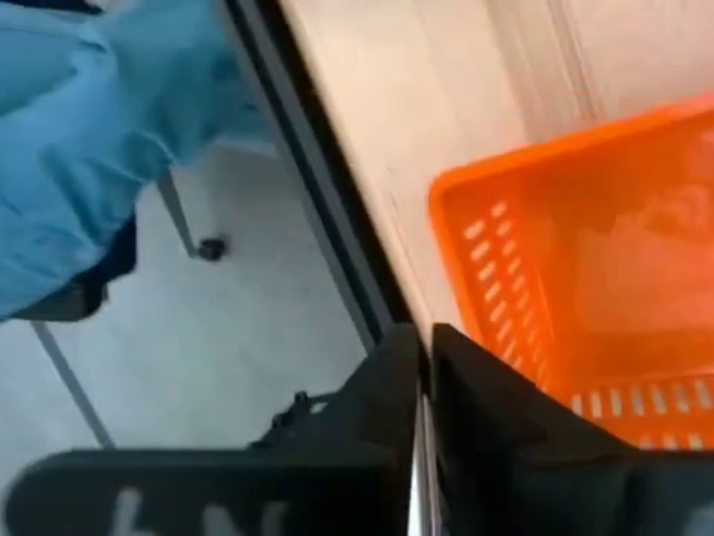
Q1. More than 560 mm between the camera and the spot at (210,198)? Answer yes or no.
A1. Yes

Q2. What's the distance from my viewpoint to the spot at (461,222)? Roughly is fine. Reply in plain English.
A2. The spot at (461,222) lies at roughly 142 mm from the camera.

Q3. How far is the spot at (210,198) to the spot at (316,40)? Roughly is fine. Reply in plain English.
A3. The 3D distance between the spot at (210,198) and the spot at (316,40) comes to 920 mm.

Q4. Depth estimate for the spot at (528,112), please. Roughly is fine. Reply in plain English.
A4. Relative to the camera, the spot at (528,112) sits at a depth of 173 mm.

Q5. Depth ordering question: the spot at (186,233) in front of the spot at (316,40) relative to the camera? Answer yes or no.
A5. No

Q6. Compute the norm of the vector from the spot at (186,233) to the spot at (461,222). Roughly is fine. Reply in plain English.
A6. distance from the spot at (186,233) to the spot at (461,222) is roughly 1046 mm

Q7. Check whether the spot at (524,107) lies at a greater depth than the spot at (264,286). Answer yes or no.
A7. No

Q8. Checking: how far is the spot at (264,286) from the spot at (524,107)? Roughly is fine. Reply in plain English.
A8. The real-world distance between the spot at (264,286) and the spot at (524,107) is approximately 936 mm.

